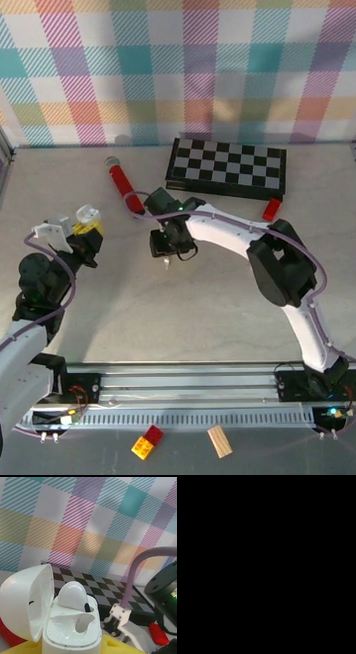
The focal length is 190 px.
Which is nearer to the camera, would you say: the charging case at (72, 643) or the seated earbud at (73, 596)? the charging case
I need to know: is the surface at (115, 575) nearer the camera than the surface at (71, 620) is? no
Is the surface at (171, 643) or is the surface at (70, 635) the farther one from the camera? the surface at (171, 643)
Work out how far the charging case at (72, 643) is from the surface at (171, 643). I need it in inches. 8.4 inches
